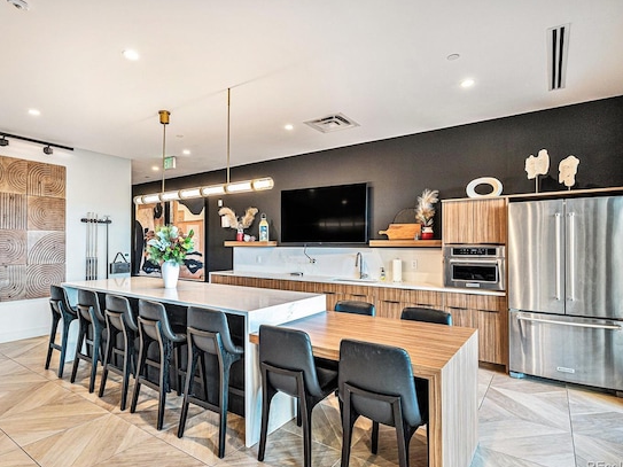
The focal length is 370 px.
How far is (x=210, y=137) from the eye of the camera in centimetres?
506

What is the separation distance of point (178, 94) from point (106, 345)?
2.52 metres

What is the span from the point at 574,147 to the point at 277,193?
4.16 metres

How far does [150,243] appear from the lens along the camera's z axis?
3.79 m

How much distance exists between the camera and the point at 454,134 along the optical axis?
479 centimetres

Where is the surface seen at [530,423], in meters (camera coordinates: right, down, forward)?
(1.67, 1.46, 2.94)

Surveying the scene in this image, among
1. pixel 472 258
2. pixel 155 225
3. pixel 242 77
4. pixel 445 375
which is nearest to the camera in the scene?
pixel 445 375

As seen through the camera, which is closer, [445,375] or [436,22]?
[445,375]

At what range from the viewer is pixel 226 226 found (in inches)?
276

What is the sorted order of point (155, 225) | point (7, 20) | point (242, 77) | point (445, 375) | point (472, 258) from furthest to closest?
point (155, 225)
point (472, 258)
point (242, 77)
point (7, 20)
point (445, 375)

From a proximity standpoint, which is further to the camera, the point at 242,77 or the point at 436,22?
the point at 242,77

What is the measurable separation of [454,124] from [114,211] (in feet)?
17.8

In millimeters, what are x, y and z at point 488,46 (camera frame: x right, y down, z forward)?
(1296, -1379, 2802)

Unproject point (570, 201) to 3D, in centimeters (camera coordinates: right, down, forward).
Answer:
(244, -30, 363)

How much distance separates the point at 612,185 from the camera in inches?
155

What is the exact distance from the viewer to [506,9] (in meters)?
2.38

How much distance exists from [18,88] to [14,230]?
7.98 ft

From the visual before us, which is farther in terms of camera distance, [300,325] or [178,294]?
[178,294]

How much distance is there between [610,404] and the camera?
3.31 metres

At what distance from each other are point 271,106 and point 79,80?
5.86 ft

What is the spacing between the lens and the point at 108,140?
5175 mm

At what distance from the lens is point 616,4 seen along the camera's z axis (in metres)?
2.37

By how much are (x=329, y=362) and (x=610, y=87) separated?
3.64 meters
